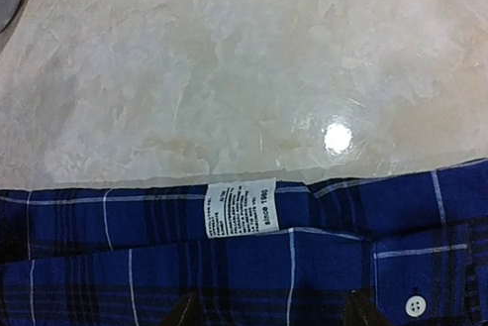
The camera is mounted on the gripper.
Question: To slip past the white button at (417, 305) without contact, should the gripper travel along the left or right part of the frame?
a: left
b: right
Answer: a

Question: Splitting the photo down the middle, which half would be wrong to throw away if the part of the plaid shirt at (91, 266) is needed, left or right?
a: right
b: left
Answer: b

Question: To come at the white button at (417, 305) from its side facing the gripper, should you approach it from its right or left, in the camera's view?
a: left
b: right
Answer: a

